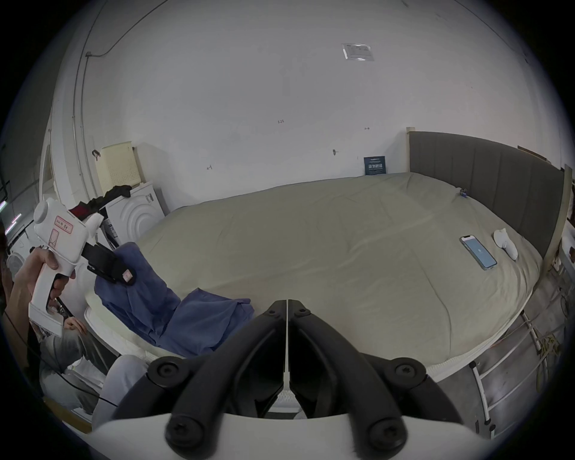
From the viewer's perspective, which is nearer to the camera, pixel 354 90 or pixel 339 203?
pixel 339 203

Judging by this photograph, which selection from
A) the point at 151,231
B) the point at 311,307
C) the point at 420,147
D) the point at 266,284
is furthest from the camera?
the point at 151,231

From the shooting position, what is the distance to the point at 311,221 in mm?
614

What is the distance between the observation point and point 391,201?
0.625 m

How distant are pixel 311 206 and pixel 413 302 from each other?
0.560 metres

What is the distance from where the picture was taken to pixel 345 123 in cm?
100.6

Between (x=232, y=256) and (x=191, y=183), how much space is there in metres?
1.171

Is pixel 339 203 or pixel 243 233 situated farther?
pixel 339 203

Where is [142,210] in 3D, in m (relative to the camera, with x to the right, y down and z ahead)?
(-1.221, -0.167, 1.085)

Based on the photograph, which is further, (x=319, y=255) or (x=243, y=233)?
(x=243, y=233)

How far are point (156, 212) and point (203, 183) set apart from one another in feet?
1.757

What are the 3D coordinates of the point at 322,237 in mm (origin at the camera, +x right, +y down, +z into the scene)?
(106, 23, 510)

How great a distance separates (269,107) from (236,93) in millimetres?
284

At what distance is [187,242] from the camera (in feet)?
2.198

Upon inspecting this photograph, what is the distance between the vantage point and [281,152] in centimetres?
115.9

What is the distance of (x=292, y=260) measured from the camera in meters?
0.449

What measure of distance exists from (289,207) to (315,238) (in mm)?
298

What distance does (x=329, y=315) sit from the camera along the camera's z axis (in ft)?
0.942

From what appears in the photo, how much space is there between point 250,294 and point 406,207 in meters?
0.628

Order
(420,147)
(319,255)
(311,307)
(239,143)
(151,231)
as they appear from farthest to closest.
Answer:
(239,143) → (151,231) → (420,147) → (319,255) → (311,307)

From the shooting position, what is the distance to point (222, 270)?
46.2 centimetres

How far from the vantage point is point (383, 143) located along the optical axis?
40.80 inches

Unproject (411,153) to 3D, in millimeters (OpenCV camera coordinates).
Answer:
(883, -553, 928)
